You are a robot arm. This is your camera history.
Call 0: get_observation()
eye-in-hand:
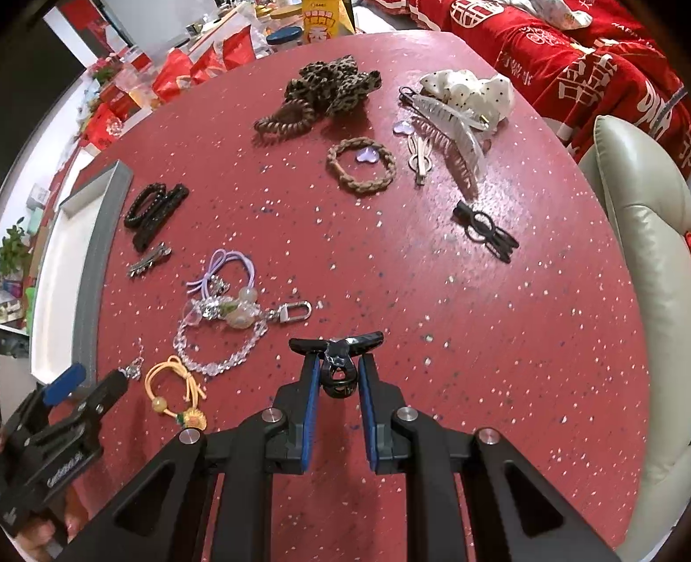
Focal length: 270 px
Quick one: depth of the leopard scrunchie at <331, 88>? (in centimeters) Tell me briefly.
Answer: I'd estimate 20.7 cm.
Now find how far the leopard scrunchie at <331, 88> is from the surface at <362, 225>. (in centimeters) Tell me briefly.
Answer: About 14.4 cm apart.
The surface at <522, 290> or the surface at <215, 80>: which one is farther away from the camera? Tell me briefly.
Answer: the surface at <215, 80>
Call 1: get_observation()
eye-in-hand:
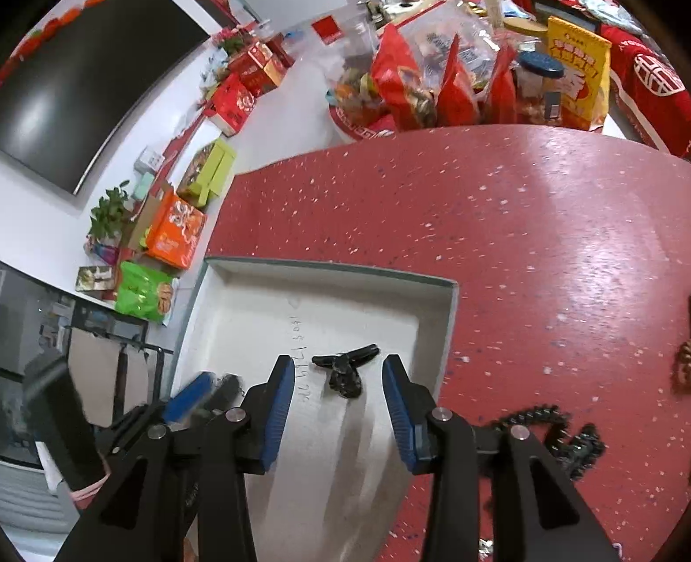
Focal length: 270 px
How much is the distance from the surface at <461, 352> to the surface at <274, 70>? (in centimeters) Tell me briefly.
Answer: Close to 243.9 cm.
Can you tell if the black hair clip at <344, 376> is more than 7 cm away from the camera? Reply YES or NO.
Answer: YES.
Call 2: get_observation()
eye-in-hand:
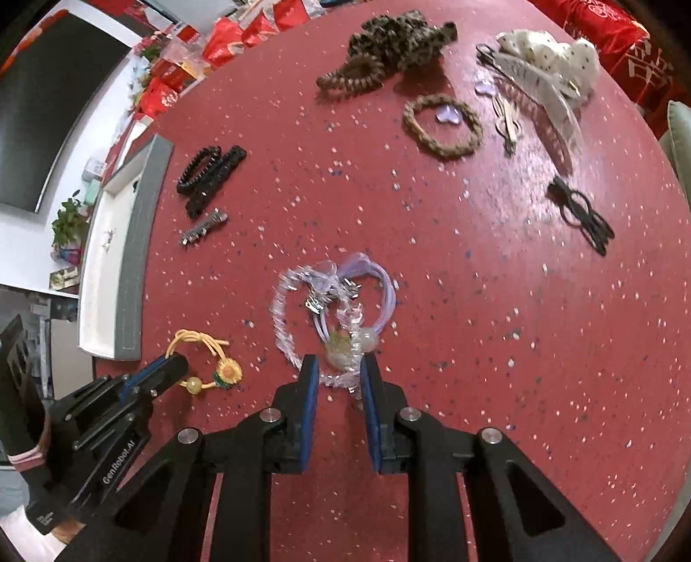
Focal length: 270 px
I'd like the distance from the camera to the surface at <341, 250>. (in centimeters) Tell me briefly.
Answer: I'd estimate 16.5 cm.
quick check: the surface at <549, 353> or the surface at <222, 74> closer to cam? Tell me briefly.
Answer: Pretty sure it's the surface at <549, 353>.
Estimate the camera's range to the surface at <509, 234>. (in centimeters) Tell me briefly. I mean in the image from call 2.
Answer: That's 13.1 cm.
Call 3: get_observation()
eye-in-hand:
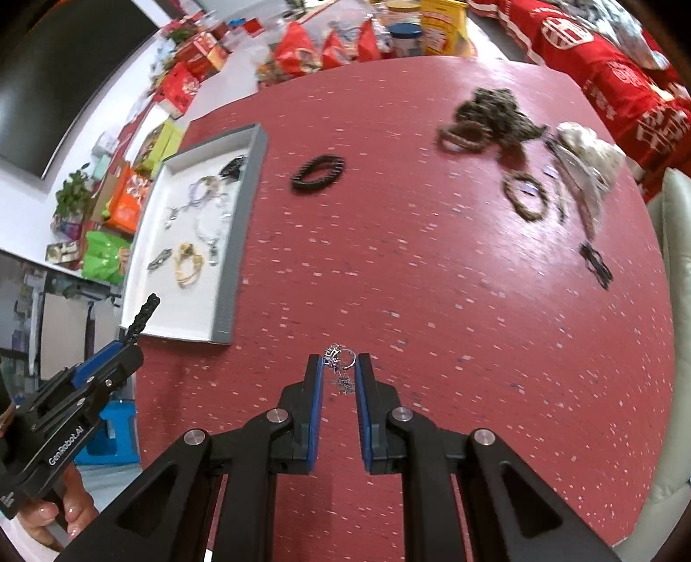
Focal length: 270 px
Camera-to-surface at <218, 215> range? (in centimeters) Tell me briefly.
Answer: Depth: 32.2 cm.
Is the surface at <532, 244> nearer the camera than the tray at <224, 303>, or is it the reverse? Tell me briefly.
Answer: It looks like the surface at <532, 244> is nearer.
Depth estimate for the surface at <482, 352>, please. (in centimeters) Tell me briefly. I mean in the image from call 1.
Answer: Estimated at 14.4 cm.
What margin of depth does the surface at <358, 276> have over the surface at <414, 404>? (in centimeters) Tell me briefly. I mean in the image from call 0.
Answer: Looks like 2.9 cm.
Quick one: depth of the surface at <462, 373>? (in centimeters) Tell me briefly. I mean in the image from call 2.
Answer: 12.7 cm, roughly.
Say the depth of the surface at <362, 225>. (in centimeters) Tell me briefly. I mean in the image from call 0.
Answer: The depth is 19.0 cm.
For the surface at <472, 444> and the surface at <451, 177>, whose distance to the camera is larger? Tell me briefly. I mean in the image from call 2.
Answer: Looks like the surface at <451, 177>.
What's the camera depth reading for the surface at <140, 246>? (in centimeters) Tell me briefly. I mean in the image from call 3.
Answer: The camera is 33.6 cm from the surface at <140, 246>.
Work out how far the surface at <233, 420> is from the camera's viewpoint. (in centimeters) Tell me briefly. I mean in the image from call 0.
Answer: Around 15.9 cm.
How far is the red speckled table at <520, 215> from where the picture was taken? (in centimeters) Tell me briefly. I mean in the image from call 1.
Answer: Depth: 16.0 cm.
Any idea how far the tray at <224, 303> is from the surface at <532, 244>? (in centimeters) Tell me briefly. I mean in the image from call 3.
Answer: The distance is about 31.8 cm.
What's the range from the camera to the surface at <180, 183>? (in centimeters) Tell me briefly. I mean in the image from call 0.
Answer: It's about 23.1 cm away.
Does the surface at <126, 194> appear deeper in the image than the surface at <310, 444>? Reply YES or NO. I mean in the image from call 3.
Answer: YES.
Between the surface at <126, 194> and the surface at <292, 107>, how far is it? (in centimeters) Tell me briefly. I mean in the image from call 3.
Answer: About 136.0 cm apart.
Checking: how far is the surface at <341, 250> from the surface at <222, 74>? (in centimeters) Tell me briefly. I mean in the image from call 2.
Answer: They're about 37.6 cm apart.
